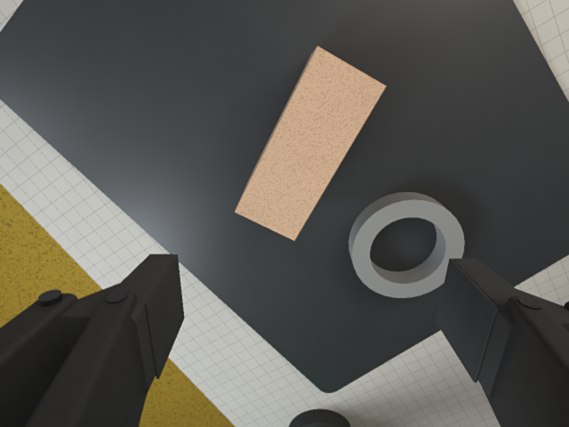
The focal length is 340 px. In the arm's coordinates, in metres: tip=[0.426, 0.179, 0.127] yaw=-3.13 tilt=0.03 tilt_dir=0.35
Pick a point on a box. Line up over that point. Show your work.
Box: at (308, 143)
Where the gripper would land: (301, 168)
Gap right in the image ≈ 0.004 m
Gap up in the image ≈ 0.018 m
Image right, in the arm's axes = (cos(yaw), sin(yaw)) = (cos(-3.13), sin(-3.13)) = (-1.000, -0.012)
Image up, in the arm's axes = (-sin(yaw), cos(yaw)) = (0.012, -1.000)
Move = gap right * image right + gap up * image up = 0.004 * (-1.000, -0.012) + 0.018 * (0.012, -1.000) = (-0.004, -0.018) m
New position = tip + move = (0.426, 0.179) + (-0.004, -0.018) = (0.422, 0.161) m
Length of the move = sqrt((-0.004)^2 + (-0.018)^2) = 0.018 m
Already lined up (within 0.02 m)? 0.018 < 0.02, so yes
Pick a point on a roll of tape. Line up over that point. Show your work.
Roll of tape: at (417, 275)
Where the gripper would land: (301, 168)
Gap right in the image ≈ 0.130 m
Gap up in the image ≈ -0.134 m
Image right, in the arm's axes = (cos(yaw), sin(yaw)) = (cos(-3.13), sin(-3.13)) = (-1.000, -0.012)
Image up, in the arm's axes = (-sin(yaw), cos(yaw)) = (0.012, -1.000)
Move = gap right * image right + gap up * image up = 0.130 * (-1.000, -0.012) + (-0.134) * (0.012, -1.000) = (-0.132, 0.132) m
New position = tip + move = (0.426, 0.179) + (-0.132, 0.132) = (0.294, 0.311) m
Length of the move = sqrt((-0.132)^2 + 0.132^2) = 0.187 m
Already lined up (within 0.02 m)? 0.187 >= 0.02, so no
